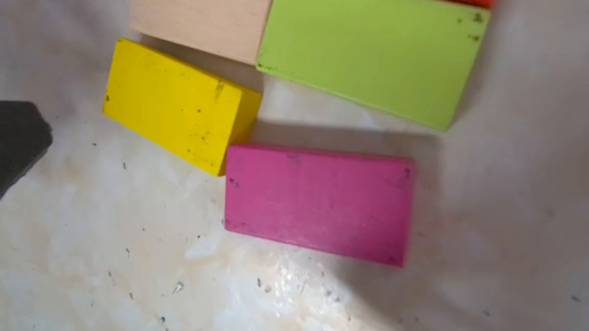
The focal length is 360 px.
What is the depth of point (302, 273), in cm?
13.0
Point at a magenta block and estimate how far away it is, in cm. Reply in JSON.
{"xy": [325, 201], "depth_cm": 10.9}
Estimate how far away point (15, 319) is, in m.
0.207
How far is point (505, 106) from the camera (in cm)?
10.0
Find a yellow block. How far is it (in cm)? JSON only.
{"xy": [177, 104], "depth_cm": 12.9}
